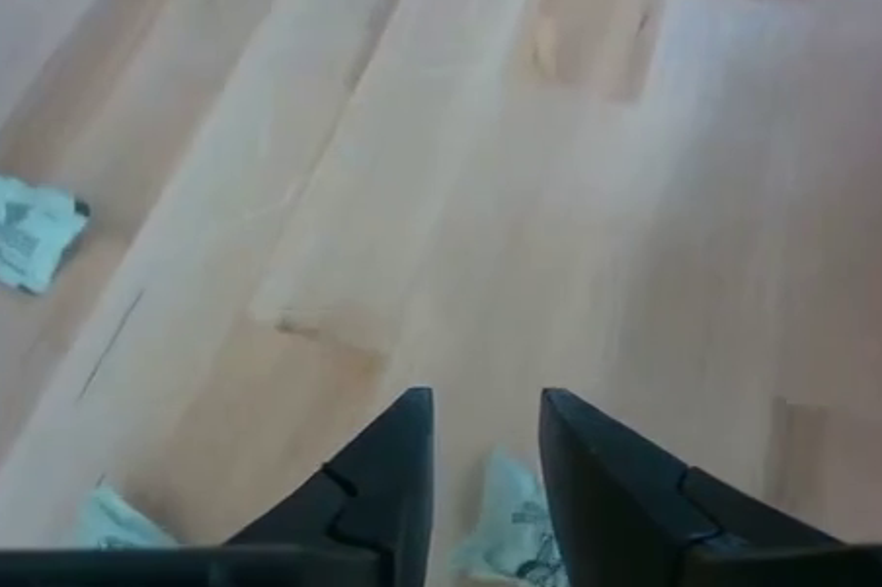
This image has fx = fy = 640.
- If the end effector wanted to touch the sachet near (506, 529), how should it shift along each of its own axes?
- Right: 0.3 cm, then down: 3.1 cm, then forward: 1.0 cm.
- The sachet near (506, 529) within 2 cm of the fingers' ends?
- No.
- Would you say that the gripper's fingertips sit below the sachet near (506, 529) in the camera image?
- No.
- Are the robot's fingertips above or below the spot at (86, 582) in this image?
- Above.
